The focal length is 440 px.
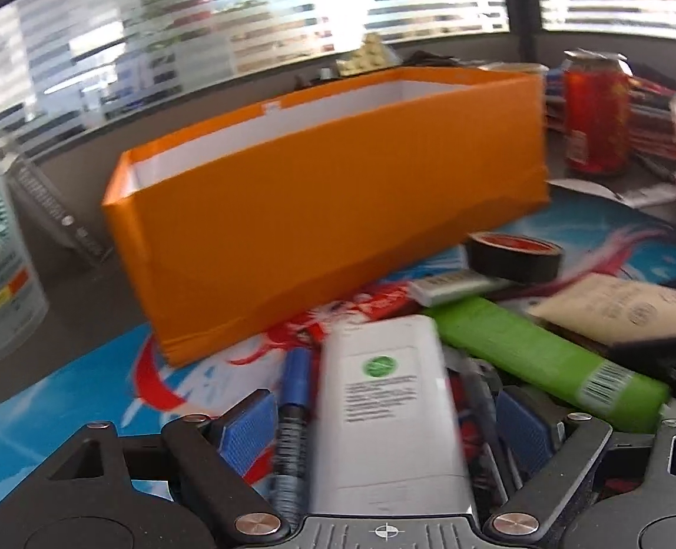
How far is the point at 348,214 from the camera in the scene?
239mm

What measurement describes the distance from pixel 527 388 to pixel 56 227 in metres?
0.43

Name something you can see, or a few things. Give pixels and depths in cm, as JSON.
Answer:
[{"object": "white remote", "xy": [388, 413], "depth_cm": 15.7}, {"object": "blue marker", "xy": [294, 401], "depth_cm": 17.9}]

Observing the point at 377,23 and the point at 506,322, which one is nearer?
the point at 506,322

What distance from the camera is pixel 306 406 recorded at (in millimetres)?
181

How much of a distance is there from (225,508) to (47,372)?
0.28 meters

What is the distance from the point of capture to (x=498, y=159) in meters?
0.27

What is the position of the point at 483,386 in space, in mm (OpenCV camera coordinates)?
(59, 46, 170)

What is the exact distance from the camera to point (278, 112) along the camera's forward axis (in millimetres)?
387

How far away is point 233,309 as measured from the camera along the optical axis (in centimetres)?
23.5

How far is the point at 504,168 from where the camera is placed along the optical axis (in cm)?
27.3

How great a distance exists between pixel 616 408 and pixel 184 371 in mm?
216

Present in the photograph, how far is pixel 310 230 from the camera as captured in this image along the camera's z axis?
9.23 inches

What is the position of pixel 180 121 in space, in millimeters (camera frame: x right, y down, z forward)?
(-187, -178, 469)

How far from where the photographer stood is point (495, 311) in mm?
202

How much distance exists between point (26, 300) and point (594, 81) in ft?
1.74

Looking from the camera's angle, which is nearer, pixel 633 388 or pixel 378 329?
pixel 633 388

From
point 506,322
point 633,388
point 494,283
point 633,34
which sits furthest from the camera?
point 633,34
